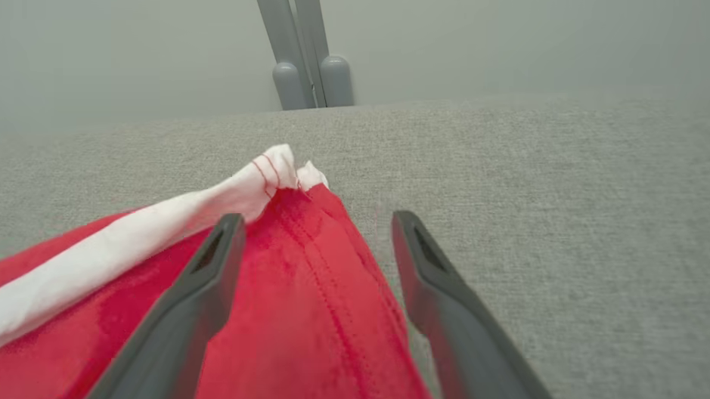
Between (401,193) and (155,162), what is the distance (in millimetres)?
170

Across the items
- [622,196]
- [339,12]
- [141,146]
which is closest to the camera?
[622,196]

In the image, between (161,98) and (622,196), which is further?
(161,98)

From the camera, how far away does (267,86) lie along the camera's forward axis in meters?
0.511

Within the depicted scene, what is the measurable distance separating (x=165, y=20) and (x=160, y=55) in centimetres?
5.6

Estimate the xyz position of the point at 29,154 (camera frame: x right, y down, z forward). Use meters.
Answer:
(-0.269, -0.037, 0.273)

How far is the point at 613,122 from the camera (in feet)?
0.735

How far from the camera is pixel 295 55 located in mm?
464

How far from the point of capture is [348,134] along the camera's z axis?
0.794 ft

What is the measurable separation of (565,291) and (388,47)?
381 mm

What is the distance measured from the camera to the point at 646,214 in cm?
17.8

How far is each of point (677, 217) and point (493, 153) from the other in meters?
0.082

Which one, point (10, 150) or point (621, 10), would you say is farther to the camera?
point (621, 10)

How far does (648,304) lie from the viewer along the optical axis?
0.499 feet

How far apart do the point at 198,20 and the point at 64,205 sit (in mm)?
309

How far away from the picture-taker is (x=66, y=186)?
0.778 ft

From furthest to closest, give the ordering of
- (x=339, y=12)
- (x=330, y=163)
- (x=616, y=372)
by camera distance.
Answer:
(x=339, y=12) → (x=330, y=163) → (x=616, y=372)

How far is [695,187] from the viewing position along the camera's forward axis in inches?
7.32

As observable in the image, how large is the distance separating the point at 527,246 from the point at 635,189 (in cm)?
6.3

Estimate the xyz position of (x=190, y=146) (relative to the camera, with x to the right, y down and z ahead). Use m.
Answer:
(-0.116, -0.037, 0.251)

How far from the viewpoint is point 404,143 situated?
230 millimetres

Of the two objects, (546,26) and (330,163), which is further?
(546,26)

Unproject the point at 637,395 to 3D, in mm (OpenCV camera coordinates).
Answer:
(92, 64, 133)
